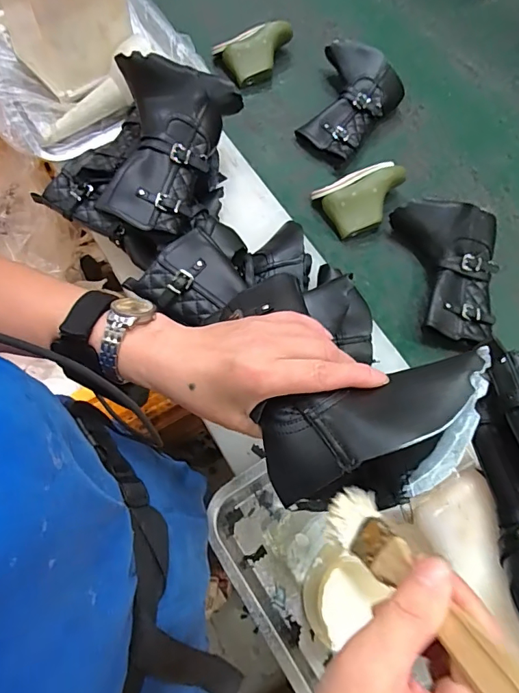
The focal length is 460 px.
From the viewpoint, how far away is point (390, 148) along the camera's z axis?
0.733 meters

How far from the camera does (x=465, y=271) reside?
0.628 meters

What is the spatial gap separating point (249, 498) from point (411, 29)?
866 mm

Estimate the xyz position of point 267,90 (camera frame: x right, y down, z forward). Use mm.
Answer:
(9, -438, 767)

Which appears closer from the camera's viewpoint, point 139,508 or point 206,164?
point 139,508

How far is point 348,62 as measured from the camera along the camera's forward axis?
73.7cm

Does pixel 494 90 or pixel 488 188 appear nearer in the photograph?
pixel 488 188

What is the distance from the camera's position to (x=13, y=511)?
0.574 feet

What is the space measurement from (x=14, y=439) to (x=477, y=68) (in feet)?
3.161

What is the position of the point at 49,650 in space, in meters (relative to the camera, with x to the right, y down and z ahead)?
(-0.086, 0.123, 0.184)

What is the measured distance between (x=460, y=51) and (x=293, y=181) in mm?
439

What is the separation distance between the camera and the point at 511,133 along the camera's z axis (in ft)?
2.544

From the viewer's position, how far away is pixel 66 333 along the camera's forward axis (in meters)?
0.295

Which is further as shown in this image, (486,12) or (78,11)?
(486,12)

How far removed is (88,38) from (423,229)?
0.538 metres

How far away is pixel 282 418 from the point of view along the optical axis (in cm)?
28.8

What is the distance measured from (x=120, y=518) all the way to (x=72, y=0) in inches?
24.09

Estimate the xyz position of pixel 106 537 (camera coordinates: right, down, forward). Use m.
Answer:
(-0.085, 0.103, 0.246)

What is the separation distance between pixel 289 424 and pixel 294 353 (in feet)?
0.144

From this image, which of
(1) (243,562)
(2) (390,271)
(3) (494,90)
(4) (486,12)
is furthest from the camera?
(4) (486,12)

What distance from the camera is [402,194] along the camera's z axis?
714 millimetres

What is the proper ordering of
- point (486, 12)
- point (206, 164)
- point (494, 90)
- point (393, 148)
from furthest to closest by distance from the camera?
point (486, 12) > point (494, 90) > point (393, 148) > point (206, 164)

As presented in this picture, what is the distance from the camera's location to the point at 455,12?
887 millimetres
